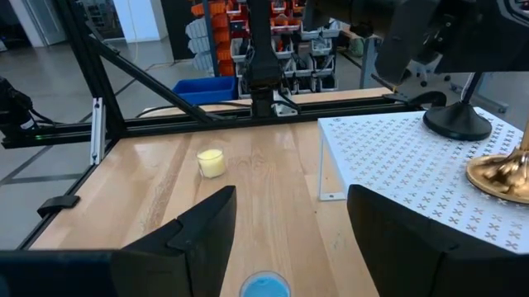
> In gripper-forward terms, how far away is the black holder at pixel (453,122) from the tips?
Roughly 19.0 centimetres.
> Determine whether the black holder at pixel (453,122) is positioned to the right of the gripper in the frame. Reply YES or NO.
YES.
